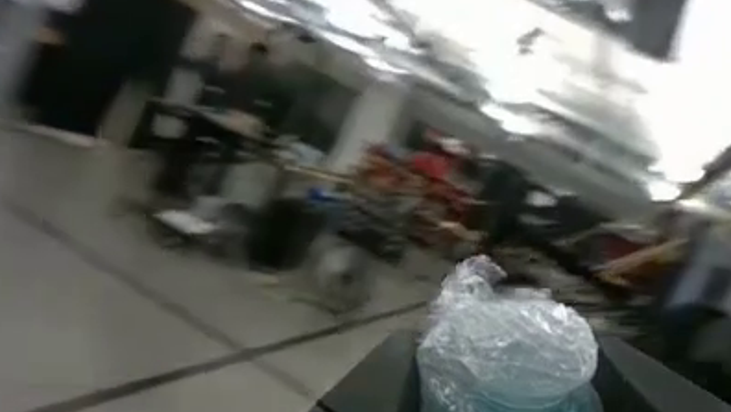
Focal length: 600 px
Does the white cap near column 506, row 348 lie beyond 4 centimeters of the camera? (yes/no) Yes
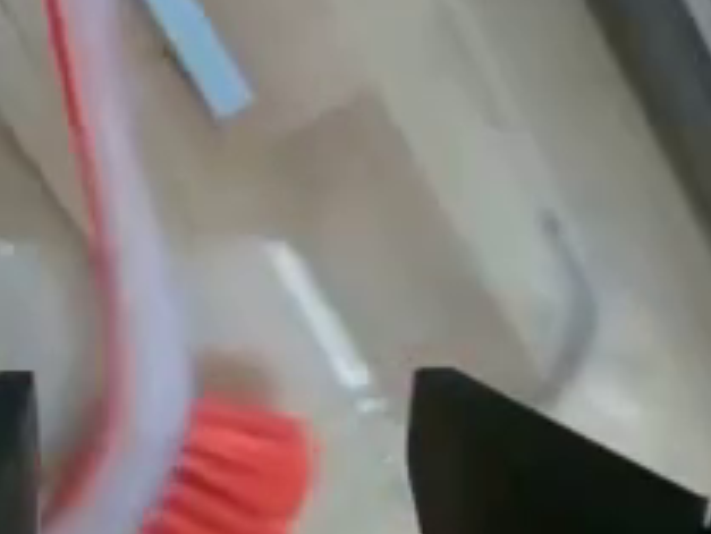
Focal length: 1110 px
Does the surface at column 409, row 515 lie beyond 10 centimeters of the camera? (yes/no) Yes
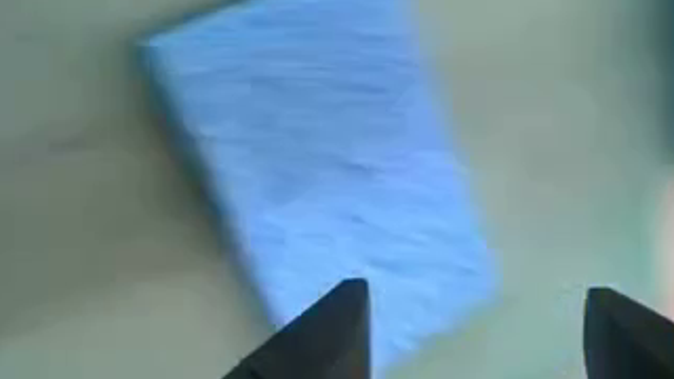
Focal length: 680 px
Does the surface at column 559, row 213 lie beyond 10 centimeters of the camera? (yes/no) Yes
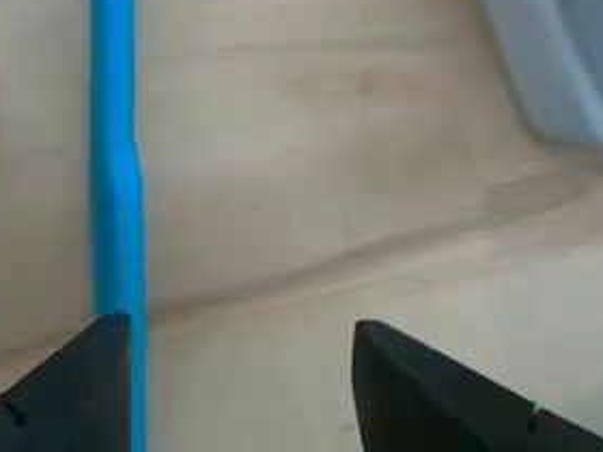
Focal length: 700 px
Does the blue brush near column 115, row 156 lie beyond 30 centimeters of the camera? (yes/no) No
